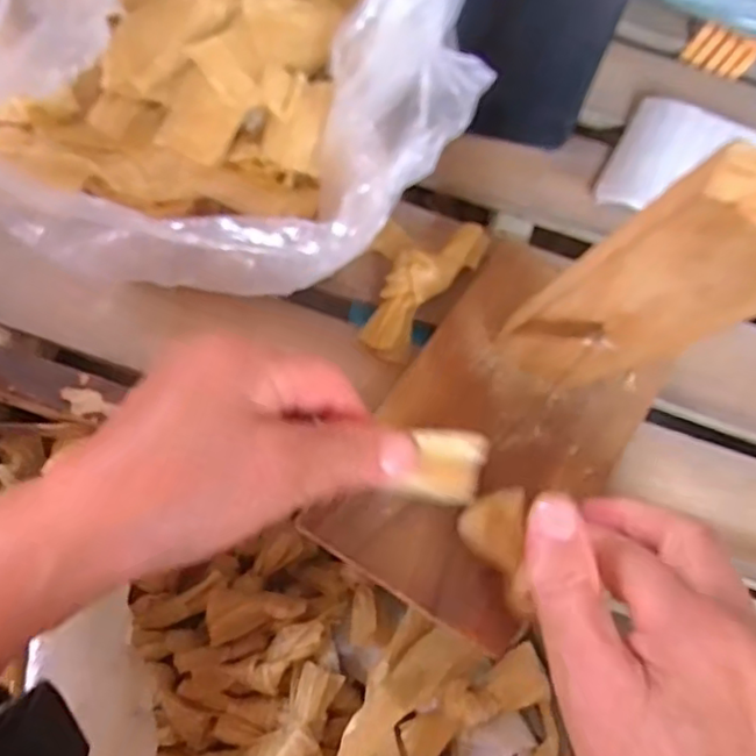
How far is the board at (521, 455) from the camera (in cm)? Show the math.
Endpoints: (556, 266), (348, 562)
Physical span ≈ 16.5 cm
Apparent span = √((556 − 348)² + (562 − 266)²) = 362 px
Focal length ≈ 710 px
Depth = focal length × physical span / apparent span = 710 × 16.5 / 362 = 32.4 cm
